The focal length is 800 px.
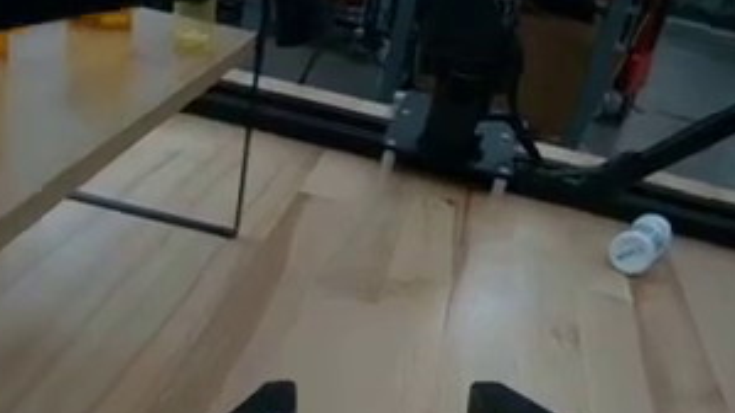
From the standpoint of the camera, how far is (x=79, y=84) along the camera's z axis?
36.7 centimetres

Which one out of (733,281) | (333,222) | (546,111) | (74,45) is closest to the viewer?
(74,45)

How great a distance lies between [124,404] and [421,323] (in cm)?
21.1

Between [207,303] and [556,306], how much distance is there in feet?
0.85

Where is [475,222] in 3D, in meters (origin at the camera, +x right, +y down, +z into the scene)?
(0.093, 0.015, 0.703)

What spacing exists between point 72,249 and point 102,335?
0.331ft

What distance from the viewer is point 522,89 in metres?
2.79

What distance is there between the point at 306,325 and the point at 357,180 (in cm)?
25.8

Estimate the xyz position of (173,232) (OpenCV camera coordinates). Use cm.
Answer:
(-14.1, 1.9, 56.9)

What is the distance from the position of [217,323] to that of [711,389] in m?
0.33

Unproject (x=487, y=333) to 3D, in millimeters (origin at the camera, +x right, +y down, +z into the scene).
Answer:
(80, 85, 533)

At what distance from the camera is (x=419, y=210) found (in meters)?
0.70

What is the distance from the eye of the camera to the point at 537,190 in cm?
78.4

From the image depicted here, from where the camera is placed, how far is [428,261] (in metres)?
0.61

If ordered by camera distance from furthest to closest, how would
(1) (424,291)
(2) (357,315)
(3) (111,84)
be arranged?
(1) (424,291) > (2) (357,315) > (3) (111,84)

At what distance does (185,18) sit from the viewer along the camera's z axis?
469 mm

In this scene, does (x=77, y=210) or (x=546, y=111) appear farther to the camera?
(x=546, y=111)

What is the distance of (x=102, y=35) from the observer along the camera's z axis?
44.5cm

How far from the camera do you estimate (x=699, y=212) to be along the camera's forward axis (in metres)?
0.79

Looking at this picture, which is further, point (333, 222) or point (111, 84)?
point (333, 222)

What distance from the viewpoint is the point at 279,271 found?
551mm

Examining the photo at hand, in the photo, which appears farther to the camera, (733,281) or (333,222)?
(733,281)

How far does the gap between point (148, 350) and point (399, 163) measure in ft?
1.34
